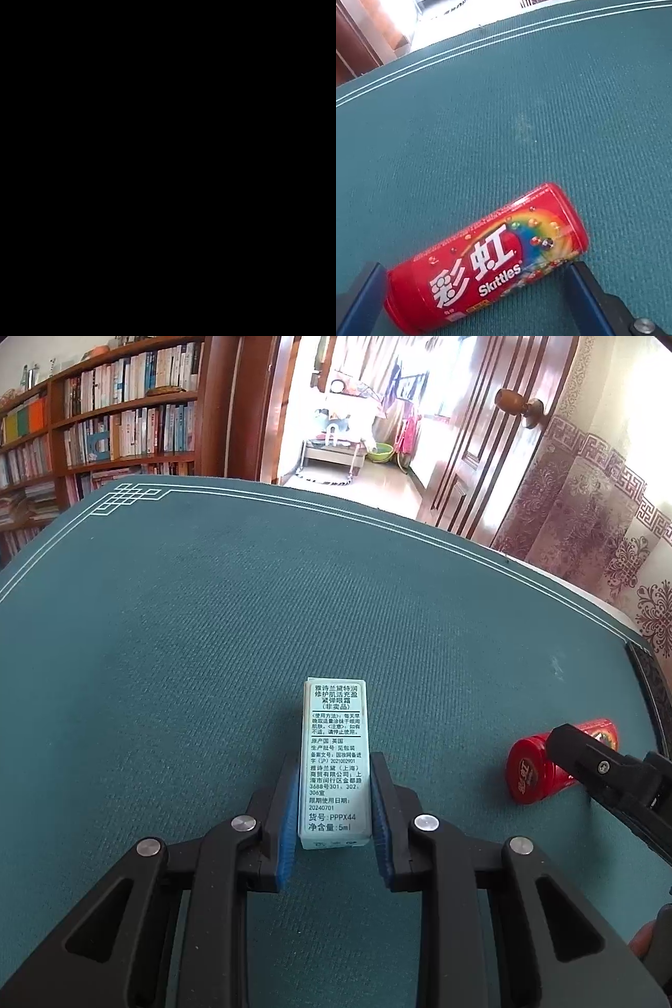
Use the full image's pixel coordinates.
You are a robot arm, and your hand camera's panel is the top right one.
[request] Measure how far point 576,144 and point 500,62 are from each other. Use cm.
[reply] 10.2
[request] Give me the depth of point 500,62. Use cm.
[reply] 22.4
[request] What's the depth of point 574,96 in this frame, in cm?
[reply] 18.2
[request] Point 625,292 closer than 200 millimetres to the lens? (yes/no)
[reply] Yes.
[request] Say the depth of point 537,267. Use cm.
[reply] 11.3
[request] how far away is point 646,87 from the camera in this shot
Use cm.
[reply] 16.9
